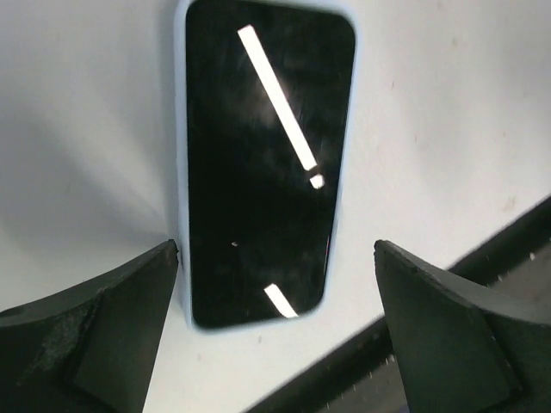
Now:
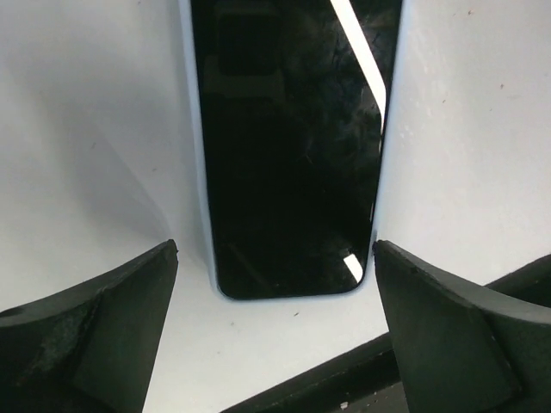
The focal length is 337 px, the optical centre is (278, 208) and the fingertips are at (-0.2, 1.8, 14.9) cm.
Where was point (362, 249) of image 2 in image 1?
[321, 272]
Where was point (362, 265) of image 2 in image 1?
[321, 286]
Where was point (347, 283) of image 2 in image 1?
[308, 304]
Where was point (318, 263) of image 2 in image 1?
[283, 289]
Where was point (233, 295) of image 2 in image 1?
[206, 324]
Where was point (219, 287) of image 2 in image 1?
[193, 318]
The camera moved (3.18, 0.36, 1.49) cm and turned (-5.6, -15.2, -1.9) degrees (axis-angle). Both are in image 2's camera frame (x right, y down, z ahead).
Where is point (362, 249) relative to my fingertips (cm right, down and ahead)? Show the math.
In image 1: (321, 272)
Lens distortion: small
With the camera's turn undone = (321, 272) rotated by (5.6, 15.2, 1.9) degrees = (414, 245)
Shift in x = 414 − 362 = 52 px
Pixels from centre = 414 − 278 = 136 px
Depth = (focal length × move right − pixels from centre × move ahead) / shift = (337 × 3.18 − 136 × 1.49) / 52 = (1071.66 − 202.64) / 52 = 869.02 / 52 = 16.7 cm
Right of the camera = (x − centre x) × depth / focal length = (362 − 278) × 16.7 / 337 = 4.2 cm
Down from the camera = (y − centre y) × depth / focal length = (249 − 208) × 16.7 / 337 = 2.0 cm
Offset = (right, down, depth) − fingertips = (4.2, 2.0, 16.7) − (-0.2, 1.8, 14.9) = (4.4, 0.2, 1.8) cm
If I closed now, would that point be between the fingertips? maybe
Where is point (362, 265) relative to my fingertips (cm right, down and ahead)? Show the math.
In image 1: (321, 286)
Lens distortion: small
With the camera's turn undone = (321, 286) rotated by (5.6, 15.2, 1.9) degrees = (413, 259)
Shift in x = 413 − 362 = 51 px
Pixels from centre = 413 − 278 = 135 px
Depth = (focal length × move right − pixels from centre × move ahead) / shift = (337 × 3.18 − 135 × 1.49) / 51 = (1071.66 − 201.15) / 51 = 870.51 / 51 = 17.1 cm
Right of the camera = (x − centre x) × depth / focal length = (362 − 278) × 17.1 / 337 = 4.3 cm
Down from the camera = (y − centre y) × depth / focal length = (265 − 208) × 17.1 / 337 = 2.9 cm
Offset = (right, down, depth) − fingertips = (4.3, 2.9, 17.1) − (-0.2, 1.8, 14.9) = (4.5, 1.1, 2.2) cm
If I closed now, would that point be between the fingertips? no
